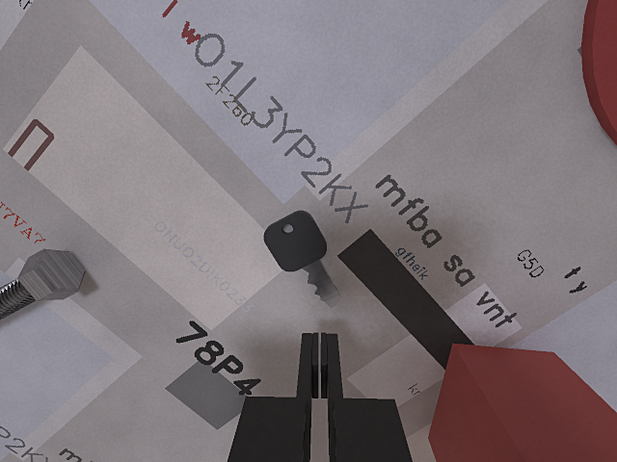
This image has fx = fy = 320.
Distance of the bolt at (42, 280) relative to the block at (519, 410)? [millimetres]
Answer:
About 151 millimetres
Is the spot at (398, 20) or is the spot at (36, 335) the farther one from the camera?
Answer:
The spot at (36, 335)
how far away is the key at (302, 252) from the camera in this shot
[millimetres]
Answer:
About 111 millimetres
How far does the block at (519, 410) lie from the point of view of this shot? [millimetres]
Answer:
About 95 millimetres
Work out how far the bolt at (42, 280) is from the camera's viewpoint. [millimetres]
Answer:
About 103 millimetres
